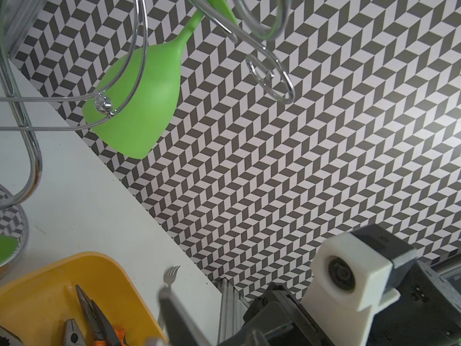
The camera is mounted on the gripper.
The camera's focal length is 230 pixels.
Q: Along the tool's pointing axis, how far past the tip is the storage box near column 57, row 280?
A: about 155 mm
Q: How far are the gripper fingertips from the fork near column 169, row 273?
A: about 411 mm
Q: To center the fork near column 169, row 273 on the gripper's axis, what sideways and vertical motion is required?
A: left 74 mm; down 257 mm
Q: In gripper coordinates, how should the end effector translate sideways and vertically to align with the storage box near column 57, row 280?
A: left 186 mm; down 123 mm
